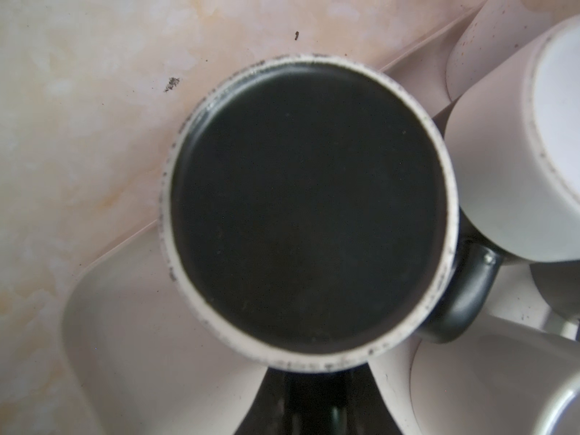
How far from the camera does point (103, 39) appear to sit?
0.608 feet

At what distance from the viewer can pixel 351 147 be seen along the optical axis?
66 mm

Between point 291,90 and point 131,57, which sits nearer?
point 291,90

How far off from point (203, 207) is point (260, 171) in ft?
0.055

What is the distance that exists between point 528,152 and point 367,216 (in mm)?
47

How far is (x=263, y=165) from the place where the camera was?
0.219 feet

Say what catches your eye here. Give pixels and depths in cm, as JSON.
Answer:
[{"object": "handle", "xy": [463, 294], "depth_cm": 9.2}]

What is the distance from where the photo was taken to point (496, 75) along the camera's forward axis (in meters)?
0.074

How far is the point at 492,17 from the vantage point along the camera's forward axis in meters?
0.123

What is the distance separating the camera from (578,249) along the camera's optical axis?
0.207 feet

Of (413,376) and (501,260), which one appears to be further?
(413,376)

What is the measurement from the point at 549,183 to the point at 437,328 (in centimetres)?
6.6

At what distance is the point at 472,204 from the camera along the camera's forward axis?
0.080 meters

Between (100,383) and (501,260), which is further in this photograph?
(100,383)

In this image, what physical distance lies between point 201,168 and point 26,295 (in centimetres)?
17.1

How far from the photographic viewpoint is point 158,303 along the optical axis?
0.513 ft

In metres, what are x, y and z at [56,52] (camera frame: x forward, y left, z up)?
(0.185, 0.163, 0.109)

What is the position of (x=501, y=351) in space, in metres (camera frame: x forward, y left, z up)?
(0.100, -0.093, -0.056)
